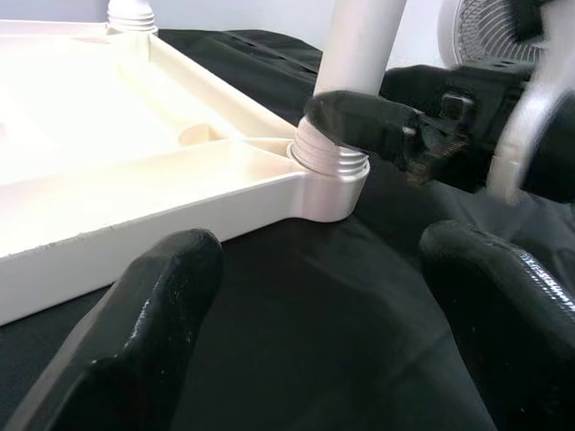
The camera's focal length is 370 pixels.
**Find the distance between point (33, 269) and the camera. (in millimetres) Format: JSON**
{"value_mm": 139}

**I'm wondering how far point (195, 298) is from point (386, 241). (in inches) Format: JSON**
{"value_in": 7.2}

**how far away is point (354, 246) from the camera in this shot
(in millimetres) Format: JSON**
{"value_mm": 233}

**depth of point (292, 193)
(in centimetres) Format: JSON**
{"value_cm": 22.0}

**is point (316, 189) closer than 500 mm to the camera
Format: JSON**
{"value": true}

